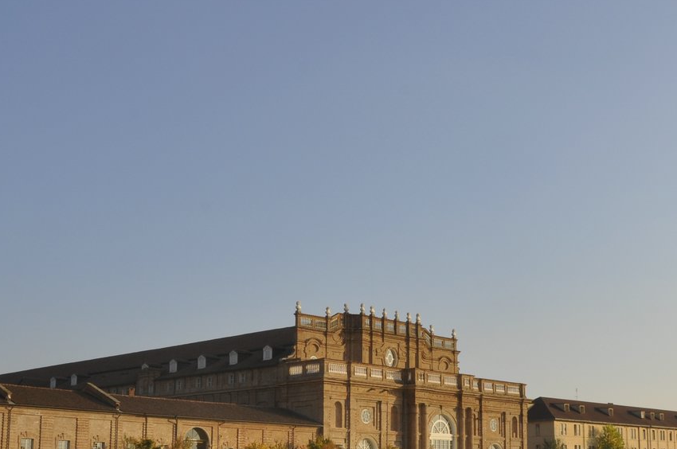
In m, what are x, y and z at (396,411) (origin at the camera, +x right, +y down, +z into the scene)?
(4.62, 14.99, 75.99)

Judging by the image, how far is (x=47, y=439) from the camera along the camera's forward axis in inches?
2273

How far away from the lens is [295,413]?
237 ft

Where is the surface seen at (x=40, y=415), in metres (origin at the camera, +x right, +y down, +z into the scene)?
(-17.55, 11.37, 58.07)

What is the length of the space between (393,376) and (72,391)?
25.6m

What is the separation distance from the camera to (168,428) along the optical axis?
63.0m

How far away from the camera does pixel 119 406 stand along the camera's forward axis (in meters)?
61.9

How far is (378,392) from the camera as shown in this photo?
246 feet

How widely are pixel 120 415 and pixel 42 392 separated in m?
4.81

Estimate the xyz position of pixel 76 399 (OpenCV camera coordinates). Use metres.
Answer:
(-16.15, 10.94, 60.80)

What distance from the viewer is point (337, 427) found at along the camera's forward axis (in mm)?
71748

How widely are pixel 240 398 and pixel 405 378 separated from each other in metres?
13.7

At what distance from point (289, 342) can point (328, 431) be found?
9.86 m

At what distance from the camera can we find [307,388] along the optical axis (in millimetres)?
72668

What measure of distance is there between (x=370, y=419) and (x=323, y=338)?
28.5 feet

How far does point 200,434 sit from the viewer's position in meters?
64.8

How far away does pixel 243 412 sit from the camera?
68.8 metres
